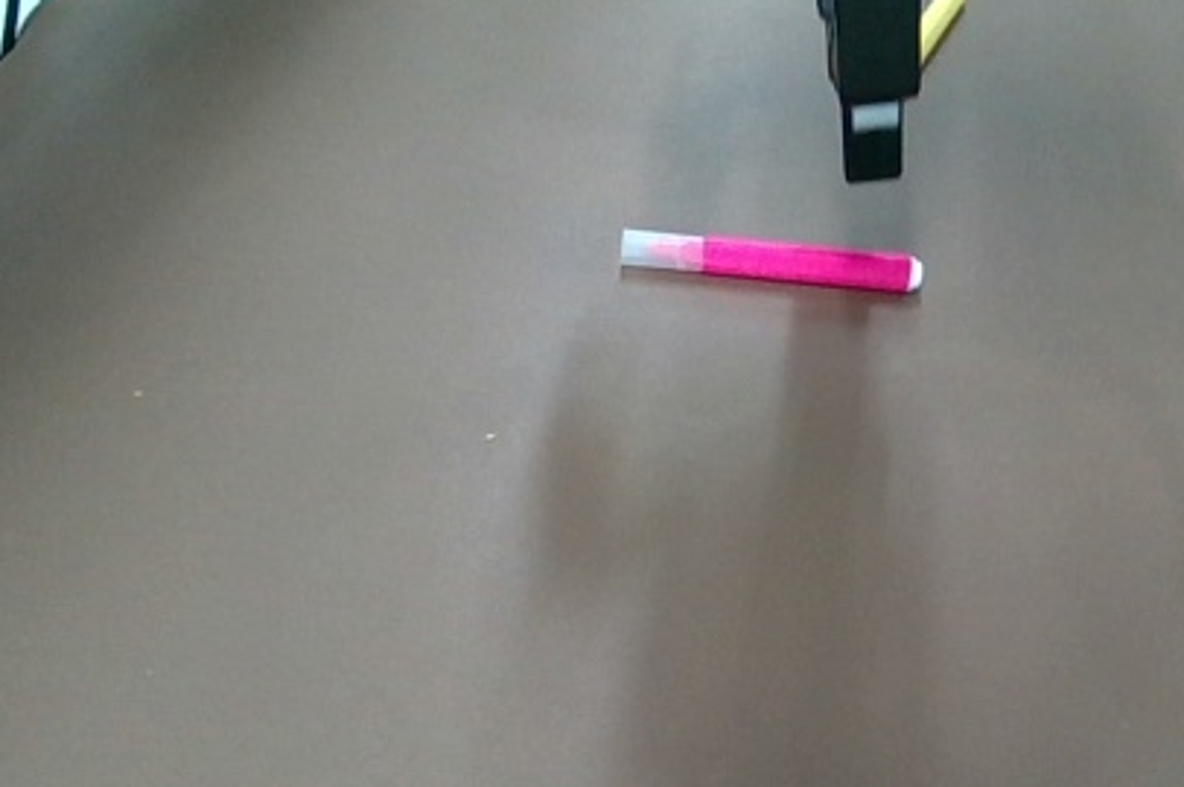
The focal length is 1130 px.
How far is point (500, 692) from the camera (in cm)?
34.9
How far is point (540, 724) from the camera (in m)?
0.344
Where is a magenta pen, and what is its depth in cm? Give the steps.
Pixel: (753, 260)
Edges: (621, 246), (920, 276)
Span in the image = sqrt((920 - 621)^2 + (276 - 246)^2) = 301 px
Actual span ≈ 13.0 cm
Distance from the camera = focal length * actual span / span in the image = 1130 * 13.0 / 301 = 48.8 cm
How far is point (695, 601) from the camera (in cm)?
37.8
